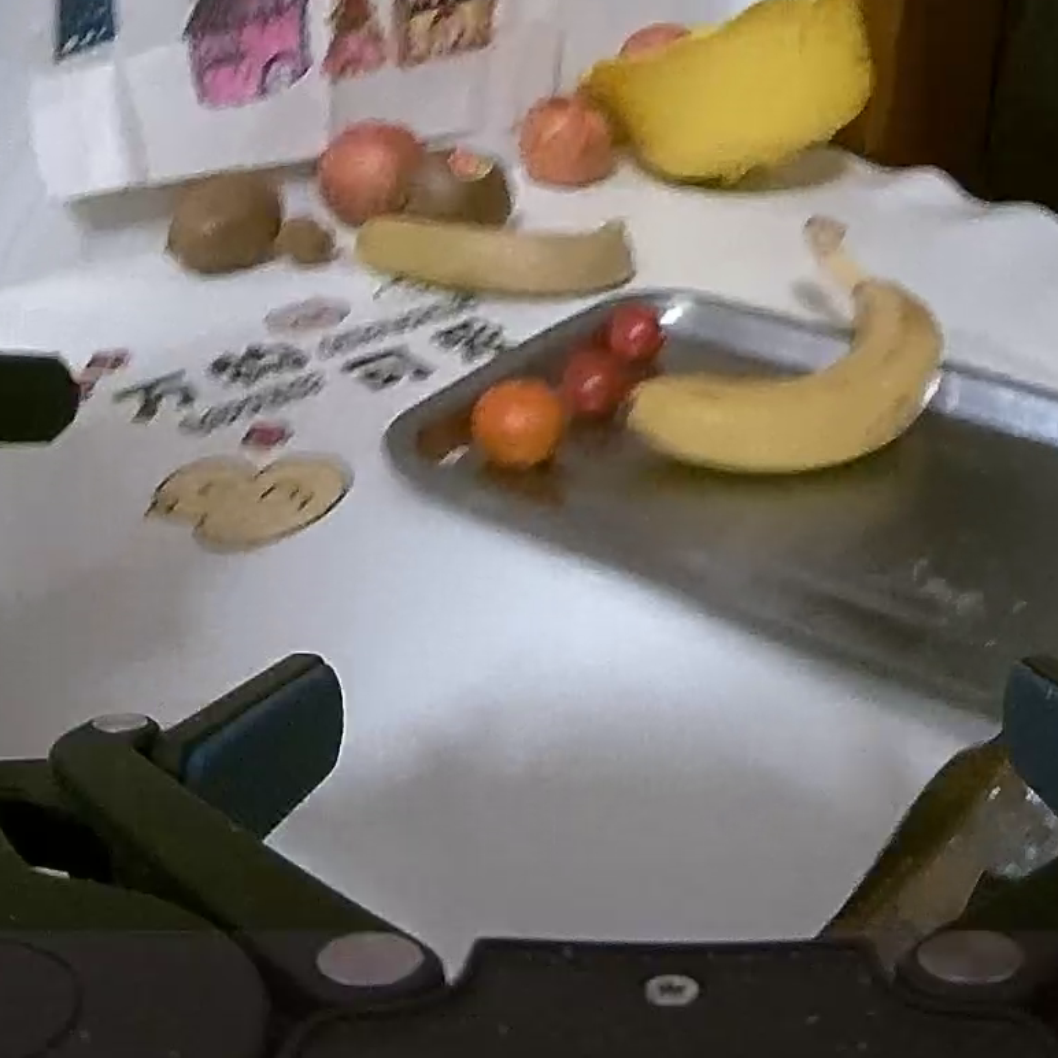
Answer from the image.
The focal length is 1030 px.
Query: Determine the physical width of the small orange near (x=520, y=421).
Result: It's about 1.3 inches across.
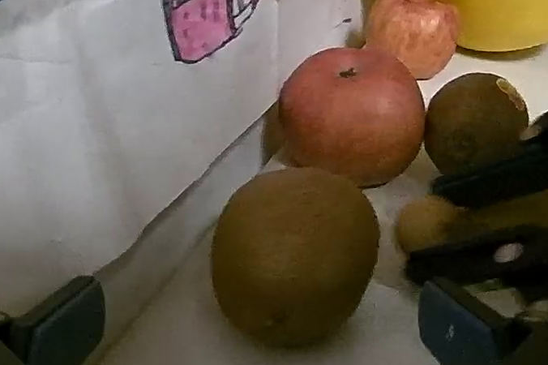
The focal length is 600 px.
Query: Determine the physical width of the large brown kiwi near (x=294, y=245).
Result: It's about 2.1 inches across.
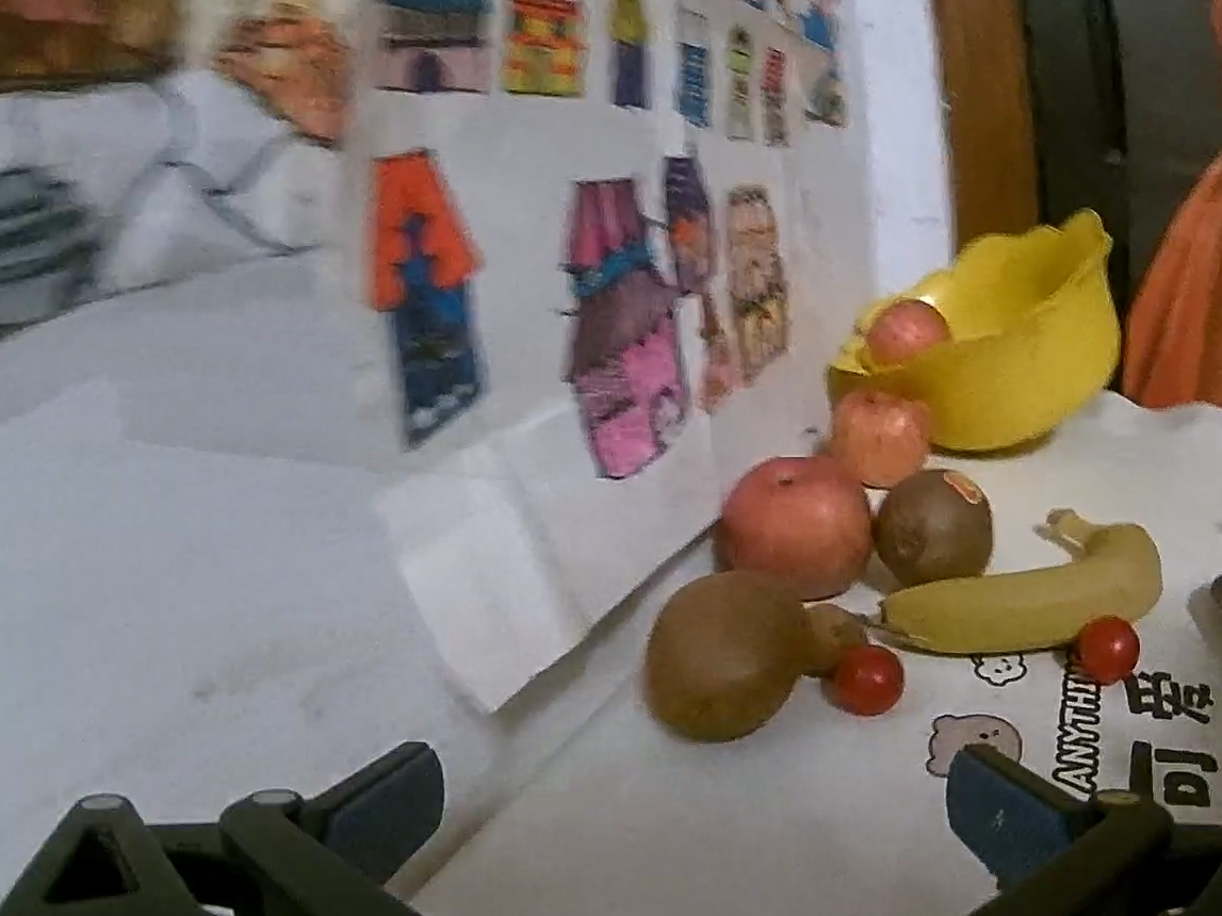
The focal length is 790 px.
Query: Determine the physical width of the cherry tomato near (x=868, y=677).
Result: It's about 1.0 inches across.
